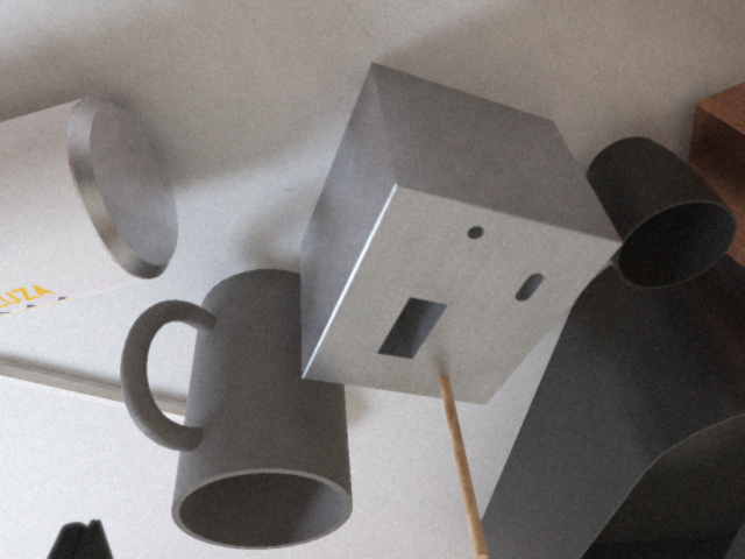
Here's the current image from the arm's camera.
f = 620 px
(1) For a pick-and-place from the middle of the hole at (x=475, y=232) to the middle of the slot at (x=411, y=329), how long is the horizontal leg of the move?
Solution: 48mm.
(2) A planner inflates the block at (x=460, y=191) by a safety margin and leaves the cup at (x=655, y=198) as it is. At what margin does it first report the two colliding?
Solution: 22mm.
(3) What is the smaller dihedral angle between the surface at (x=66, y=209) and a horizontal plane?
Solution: 28 deg.
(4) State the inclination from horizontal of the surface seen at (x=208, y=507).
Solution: 90 deg.
